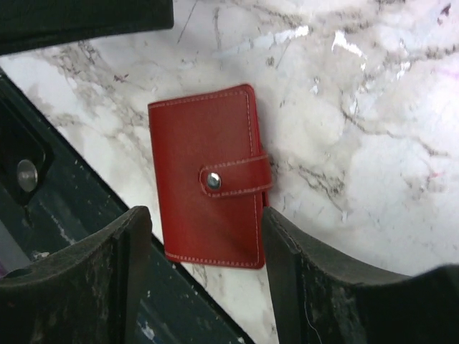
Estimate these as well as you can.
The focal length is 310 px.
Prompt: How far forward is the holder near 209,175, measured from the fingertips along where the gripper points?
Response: 0.036 metres

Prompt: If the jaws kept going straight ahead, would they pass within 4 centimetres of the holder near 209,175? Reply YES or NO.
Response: YES

